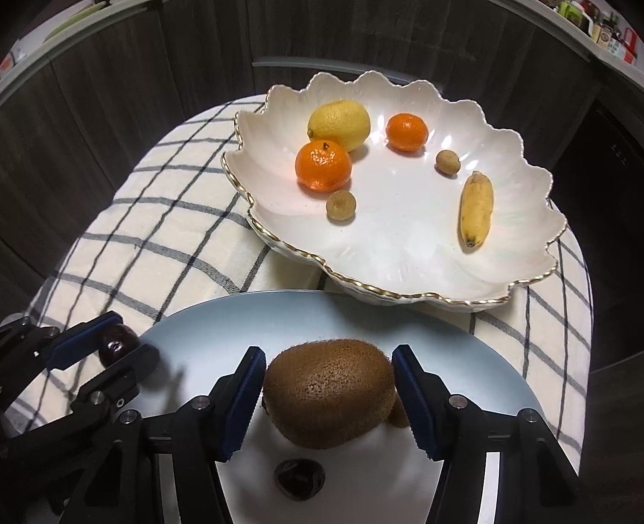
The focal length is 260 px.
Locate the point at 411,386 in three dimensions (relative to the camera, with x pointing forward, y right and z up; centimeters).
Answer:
(8.3, 3.2, -4.4)

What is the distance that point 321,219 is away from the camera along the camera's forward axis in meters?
0.210

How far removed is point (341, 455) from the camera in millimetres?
125

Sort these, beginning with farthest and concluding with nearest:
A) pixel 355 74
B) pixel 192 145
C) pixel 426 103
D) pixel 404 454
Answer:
pixel 355 74 → pixel 192 145 → pixel 426 103 → pixel 404 454

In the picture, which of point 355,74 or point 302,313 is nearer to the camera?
point 302,313

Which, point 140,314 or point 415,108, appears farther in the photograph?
point 415,108

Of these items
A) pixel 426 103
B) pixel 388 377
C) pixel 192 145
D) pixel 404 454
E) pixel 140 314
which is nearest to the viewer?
pixel 388 377

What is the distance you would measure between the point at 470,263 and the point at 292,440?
0.178 m

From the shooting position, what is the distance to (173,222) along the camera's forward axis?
0.218m

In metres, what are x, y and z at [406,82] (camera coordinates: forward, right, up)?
(0.582, 0.230, 0.505)

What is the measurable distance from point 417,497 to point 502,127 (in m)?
0.846

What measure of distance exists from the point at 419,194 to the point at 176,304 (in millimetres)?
230

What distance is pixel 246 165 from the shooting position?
0.593 ft

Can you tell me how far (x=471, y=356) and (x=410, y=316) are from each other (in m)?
0.051

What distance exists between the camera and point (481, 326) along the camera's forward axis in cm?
17.2

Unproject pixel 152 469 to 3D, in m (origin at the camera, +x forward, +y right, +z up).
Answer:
(0.049, -0.053, -0.062)

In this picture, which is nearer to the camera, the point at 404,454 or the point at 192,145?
the point at 404,454

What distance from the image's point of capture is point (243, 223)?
0.714 ft

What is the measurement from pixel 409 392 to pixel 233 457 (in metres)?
0.118

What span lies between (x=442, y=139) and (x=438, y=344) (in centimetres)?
23.4

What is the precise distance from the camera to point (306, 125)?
0.811 feet

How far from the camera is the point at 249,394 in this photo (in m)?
0.088

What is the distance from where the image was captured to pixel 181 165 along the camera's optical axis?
26.2 centimetres
